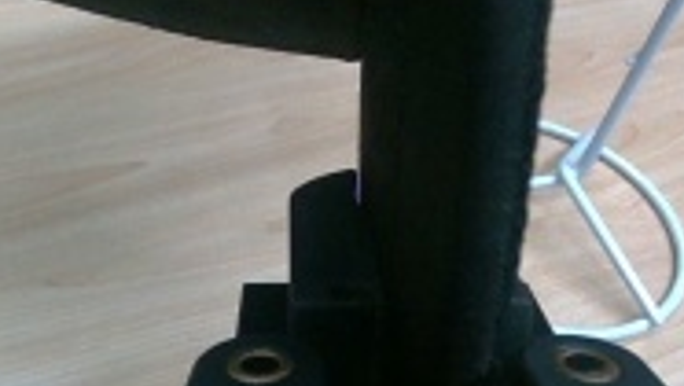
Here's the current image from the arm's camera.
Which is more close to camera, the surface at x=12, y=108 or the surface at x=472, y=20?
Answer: The surface at x=472, y=20.
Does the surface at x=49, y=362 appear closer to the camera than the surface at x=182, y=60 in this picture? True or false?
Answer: True.
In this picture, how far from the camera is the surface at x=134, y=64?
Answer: 389 millimeters.
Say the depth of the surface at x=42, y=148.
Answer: 337 millimeters.
